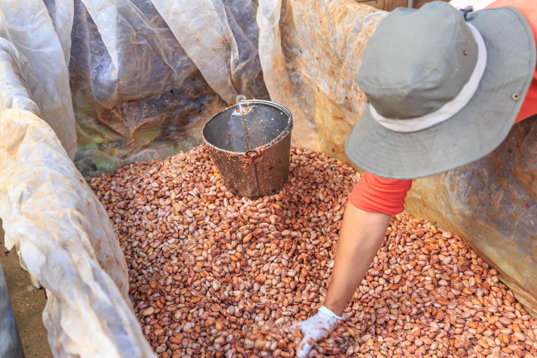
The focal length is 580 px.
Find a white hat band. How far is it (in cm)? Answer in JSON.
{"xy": [447, 106], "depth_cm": 98.2}
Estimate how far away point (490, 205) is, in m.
1.384
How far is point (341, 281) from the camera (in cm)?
128.6
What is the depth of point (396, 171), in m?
1.042
